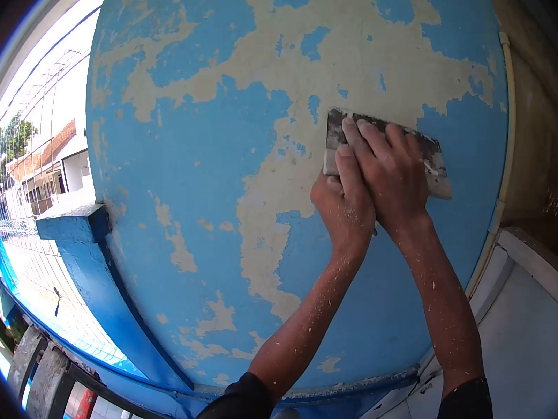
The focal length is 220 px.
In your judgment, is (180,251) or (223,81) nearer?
(223,81)

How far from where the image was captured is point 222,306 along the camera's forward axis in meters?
0.410

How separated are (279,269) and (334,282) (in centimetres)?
15.4

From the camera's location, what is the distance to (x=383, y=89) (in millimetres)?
259

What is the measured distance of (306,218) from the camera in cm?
33.9

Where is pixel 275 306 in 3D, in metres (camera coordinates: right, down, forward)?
(-0.010, 0.197, 0.407)

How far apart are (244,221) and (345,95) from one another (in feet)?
0.805

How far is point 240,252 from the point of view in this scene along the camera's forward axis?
1.176 feet

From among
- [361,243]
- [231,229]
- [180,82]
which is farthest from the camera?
[231,229]

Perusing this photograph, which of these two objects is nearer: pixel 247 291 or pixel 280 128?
pixel 280 128

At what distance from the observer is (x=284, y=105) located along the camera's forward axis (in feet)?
0.899

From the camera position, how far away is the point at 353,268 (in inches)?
9.36

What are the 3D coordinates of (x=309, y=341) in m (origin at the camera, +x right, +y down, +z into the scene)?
(0.038, 0.174, 0.245)

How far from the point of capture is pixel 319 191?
0.780 ft

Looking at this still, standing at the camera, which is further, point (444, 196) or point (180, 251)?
point (180, 251)

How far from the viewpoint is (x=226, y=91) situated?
26.2 centimetres

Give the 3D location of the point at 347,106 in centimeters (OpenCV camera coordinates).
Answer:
(9.7, -14.9, 27.3)

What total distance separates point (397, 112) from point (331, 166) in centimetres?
16.4

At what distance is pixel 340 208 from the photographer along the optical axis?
0.223 meters

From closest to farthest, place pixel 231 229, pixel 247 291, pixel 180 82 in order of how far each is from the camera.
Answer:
pixel 180 82 < pixel 231 229 < pixel 247 291

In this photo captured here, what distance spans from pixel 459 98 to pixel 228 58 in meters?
0.400

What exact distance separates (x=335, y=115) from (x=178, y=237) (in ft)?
1.045

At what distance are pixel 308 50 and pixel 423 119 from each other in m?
0.213
